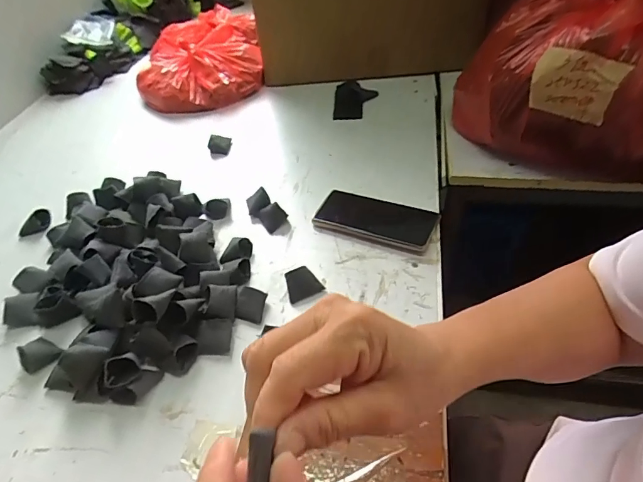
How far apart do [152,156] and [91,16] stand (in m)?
0.550

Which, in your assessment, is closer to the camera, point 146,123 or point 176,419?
point 176,419

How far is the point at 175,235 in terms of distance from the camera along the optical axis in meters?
0.544

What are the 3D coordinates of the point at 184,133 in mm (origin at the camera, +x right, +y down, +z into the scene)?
(-251, -198, 792)

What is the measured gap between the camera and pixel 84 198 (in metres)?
0.661

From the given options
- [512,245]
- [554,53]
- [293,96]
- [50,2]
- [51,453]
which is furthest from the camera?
[50,2]

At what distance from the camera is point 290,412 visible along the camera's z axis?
17.9cm

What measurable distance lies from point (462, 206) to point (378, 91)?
0.299 m

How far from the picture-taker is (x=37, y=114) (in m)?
0.925

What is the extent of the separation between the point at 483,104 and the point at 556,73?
0.400 feet

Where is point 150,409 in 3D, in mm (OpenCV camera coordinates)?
(-172, 169, 433)

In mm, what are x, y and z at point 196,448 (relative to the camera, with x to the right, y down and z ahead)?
(-116, 193, 400)

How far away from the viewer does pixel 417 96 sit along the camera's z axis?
2.691 feet

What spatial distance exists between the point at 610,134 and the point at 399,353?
0.495 meters

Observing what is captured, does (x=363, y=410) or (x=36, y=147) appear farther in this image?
(x=36, y=147)

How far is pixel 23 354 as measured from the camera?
461 mm

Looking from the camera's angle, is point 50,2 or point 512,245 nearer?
point 512,245

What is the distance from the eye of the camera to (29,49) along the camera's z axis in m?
1.066

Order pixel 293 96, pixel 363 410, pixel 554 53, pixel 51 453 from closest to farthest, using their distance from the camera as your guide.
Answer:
pixel 363 410 → pixel 51 453 → pixel 554 53 → pixel 293 96

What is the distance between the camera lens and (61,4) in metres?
1.014

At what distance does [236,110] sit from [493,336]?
0.702m

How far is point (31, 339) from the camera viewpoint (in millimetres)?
504

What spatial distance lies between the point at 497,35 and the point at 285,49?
47.8 centimetres
